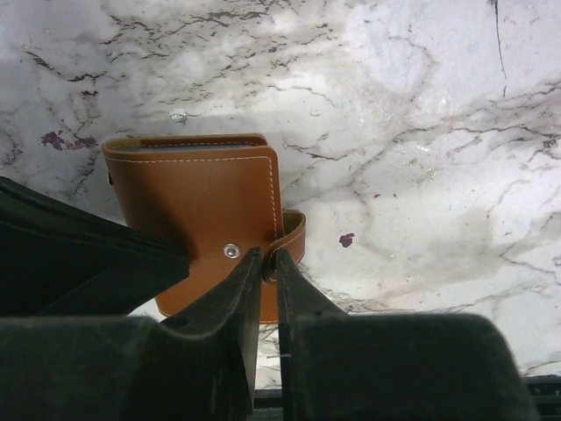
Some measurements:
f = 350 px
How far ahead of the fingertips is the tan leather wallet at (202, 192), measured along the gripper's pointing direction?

2.1 cm

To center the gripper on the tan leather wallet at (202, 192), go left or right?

left

